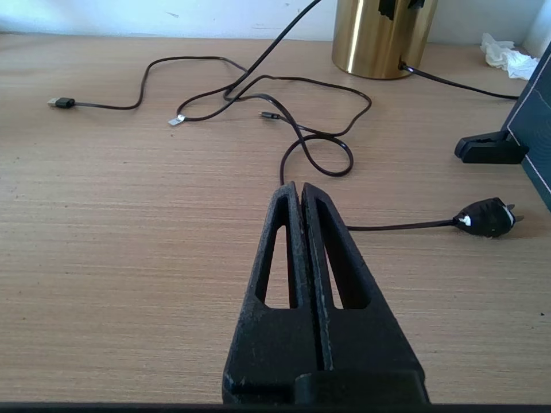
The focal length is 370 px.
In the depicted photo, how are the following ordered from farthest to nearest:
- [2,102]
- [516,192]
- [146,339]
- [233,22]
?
[233,22] > [2,102] > [516,192] > [146,339]

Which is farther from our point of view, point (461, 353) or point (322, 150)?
point (322, 150)

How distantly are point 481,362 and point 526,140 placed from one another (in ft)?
0.797

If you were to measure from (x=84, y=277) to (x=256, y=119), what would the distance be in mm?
238

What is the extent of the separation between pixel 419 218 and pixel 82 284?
10.84 inches

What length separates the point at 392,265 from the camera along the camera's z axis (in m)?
0.288

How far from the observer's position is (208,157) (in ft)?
1.203

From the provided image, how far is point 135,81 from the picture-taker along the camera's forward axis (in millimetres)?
462

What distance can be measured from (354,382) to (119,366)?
21.3cm

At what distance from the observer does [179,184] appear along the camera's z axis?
0.340 metres

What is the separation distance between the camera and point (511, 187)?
35.1cm

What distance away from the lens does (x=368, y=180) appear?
35.0 cm

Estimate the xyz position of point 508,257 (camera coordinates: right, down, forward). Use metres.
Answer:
(0.187, 0.041, 0.296)

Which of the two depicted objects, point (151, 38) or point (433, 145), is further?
point (151, 38)

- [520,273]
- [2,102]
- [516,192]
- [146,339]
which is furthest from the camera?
[2,102]

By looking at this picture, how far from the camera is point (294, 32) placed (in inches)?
21.51

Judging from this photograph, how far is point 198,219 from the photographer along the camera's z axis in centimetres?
31.2

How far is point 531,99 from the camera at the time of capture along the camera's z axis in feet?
1.184

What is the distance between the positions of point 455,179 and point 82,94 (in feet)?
1.408

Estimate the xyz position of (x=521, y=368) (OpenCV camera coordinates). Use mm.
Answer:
(158, 104, 236)

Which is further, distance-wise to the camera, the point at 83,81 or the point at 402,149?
the point at 83,81

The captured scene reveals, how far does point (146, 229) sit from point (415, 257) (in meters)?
0.219

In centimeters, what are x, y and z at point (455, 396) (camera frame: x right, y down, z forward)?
(10.9, 11.5, 22.3)
